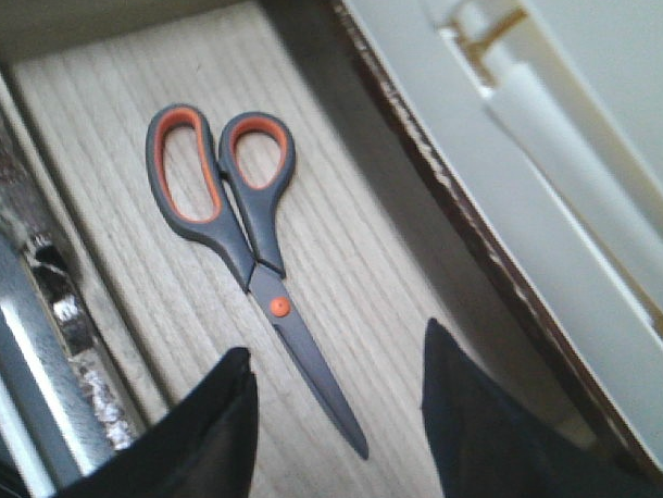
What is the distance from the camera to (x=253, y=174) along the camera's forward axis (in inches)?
11.43

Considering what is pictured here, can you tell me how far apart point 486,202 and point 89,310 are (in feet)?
0.513

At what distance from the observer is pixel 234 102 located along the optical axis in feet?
0.999

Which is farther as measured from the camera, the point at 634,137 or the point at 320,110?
the point at 320,110

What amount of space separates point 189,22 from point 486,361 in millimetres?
255

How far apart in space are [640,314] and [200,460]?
156mm

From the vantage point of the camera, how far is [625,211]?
16.5 centimetres

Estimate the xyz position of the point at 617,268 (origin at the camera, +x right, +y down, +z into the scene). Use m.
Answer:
(0.095, 0.006, 0.180)

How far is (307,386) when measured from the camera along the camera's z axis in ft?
0.844

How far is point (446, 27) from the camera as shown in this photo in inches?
7.74

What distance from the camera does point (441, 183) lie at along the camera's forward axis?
0.708 feet

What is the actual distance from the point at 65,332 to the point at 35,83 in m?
0.151

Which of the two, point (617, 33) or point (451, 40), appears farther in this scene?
point (451, 40)

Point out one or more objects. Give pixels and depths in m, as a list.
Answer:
- wide dark brown wooden drawer (121,206): 0.263 m

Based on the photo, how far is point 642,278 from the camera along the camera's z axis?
0.561 feet

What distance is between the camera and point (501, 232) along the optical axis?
0.209 m

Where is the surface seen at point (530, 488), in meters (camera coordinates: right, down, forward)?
(0.024, 0.028, 0.065)

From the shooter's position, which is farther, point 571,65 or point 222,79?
point 222,79
